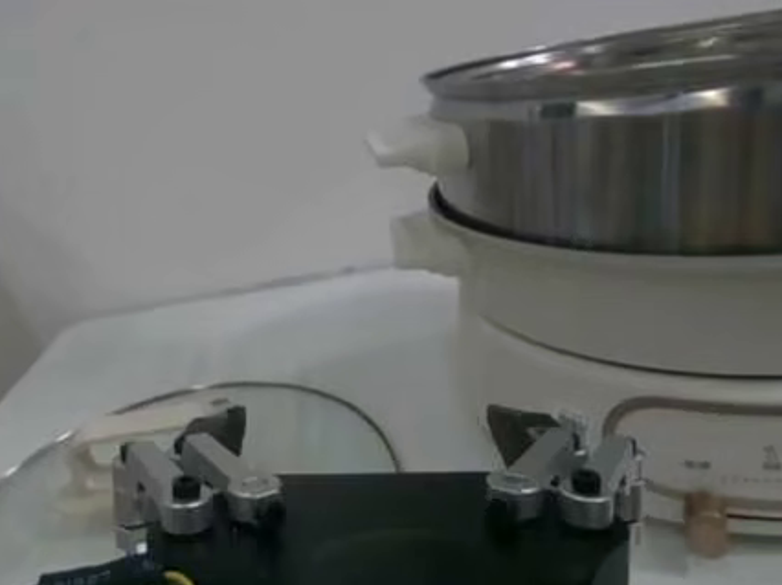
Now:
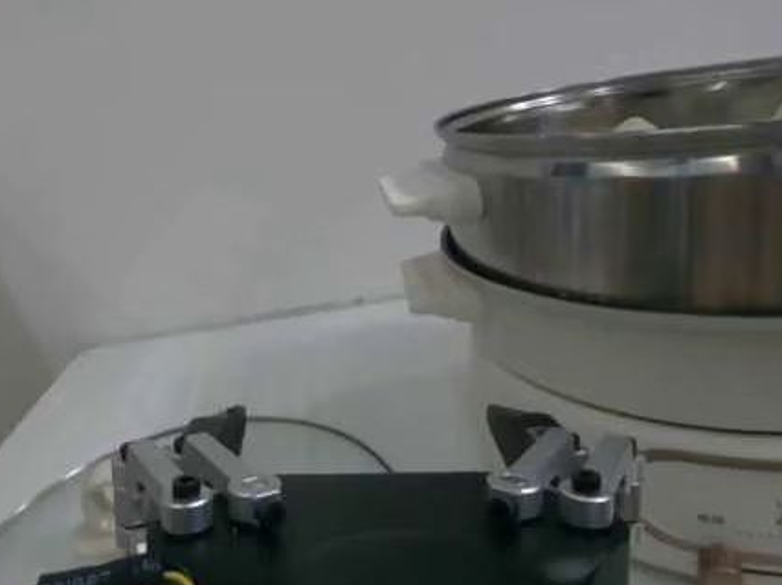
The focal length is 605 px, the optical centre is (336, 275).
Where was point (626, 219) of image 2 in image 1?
[615, 159]
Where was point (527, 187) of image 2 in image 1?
[515, 133]
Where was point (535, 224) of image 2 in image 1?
[522, 170]
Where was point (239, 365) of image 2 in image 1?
[229, 333]
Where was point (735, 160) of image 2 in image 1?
[726, 93]
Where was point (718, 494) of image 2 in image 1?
[706, 440]
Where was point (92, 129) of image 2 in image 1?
[77, 95]
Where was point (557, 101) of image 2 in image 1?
[546, 60]
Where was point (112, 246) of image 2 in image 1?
[100, 216]
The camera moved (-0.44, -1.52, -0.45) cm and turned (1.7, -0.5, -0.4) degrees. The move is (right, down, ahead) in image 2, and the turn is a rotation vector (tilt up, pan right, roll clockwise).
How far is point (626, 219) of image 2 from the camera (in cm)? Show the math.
Match in image 1: (615, 159)
Lens distortion: small
Without the rotation = (615, 159) rotated by (-1.7, 0.5, 0.4) degrees = (621, 179)
Shift in y = 179 - 219 = -40 px
Pixels from centre = 179 - 275 = -96 px
Depth = (focal length * move down - pixels from centre * move ahead) / shift = (605 * (-1.52) - (-96) * (-0.45)) / (-40) = (-919.6 - 43.2) / (-40) = -962.8 / (-40) = 24.1 cm
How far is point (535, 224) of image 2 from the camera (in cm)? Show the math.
Match in image 1: (522, 170)
Lens distortion: small
Without the rotation = (522, 170) rotated by (-1.7, 0.5, 0.4) degrees = (528, 189)
Shift in y = 189 - 224 = -35 px
Pixels from centre = 189 - 275 = -86 px
Depth = (focal length * move down - pixels from centre * move ahead) / shift = (605 * (-1.52) - (-86) * (-0.45)) / (-35) = (-919.6 - 38.7) / (-35) = -958.3 / (-35) = 27.4 cm
